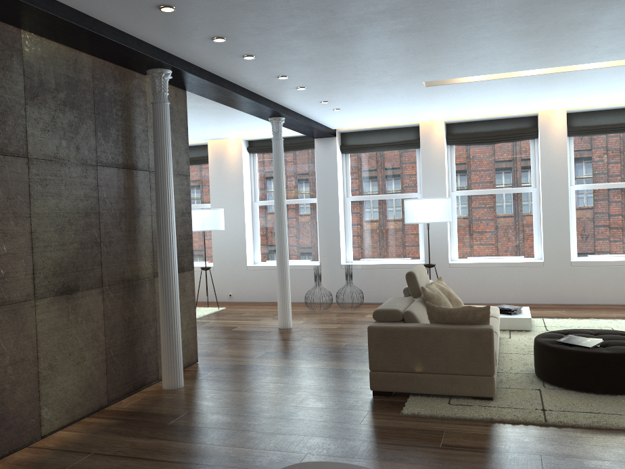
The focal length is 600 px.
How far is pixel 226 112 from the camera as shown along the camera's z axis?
8169 mm

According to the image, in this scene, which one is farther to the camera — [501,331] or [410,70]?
[501,331]

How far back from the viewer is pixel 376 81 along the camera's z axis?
6702 mm

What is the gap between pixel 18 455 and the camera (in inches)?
157

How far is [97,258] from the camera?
16.1 feet

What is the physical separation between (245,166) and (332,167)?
1.71 metres

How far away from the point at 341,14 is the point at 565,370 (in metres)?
3.32

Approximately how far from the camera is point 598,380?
15.6ft

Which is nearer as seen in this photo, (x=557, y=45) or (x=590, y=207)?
(x=557, y=45)

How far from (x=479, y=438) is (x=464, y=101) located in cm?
533

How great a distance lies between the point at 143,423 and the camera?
452cm

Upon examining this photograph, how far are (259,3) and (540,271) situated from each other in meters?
6.99

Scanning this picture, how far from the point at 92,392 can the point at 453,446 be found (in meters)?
2.82

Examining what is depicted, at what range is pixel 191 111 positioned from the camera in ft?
26.3

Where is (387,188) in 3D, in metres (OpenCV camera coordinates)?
(1.32, -0.81, 10.53)

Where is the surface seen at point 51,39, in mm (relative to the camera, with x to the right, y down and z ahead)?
(-1926, -1439, 4393)

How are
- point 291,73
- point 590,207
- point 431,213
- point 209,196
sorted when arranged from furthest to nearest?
point 209,196 > point 590,207 > point 431,213 > point 291,73

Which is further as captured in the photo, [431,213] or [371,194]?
[371,194]

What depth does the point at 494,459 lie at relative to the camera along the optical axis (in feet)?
11.9

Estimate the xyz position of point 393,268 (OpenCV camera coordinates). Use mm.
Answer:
(1367, 571, 10174)

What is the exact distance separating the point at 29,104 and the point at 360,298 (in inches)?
259

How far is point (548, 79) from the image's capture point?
6.98 meters

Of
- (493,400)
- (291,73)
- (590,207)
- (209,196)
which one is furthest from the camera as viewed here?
(209,196)
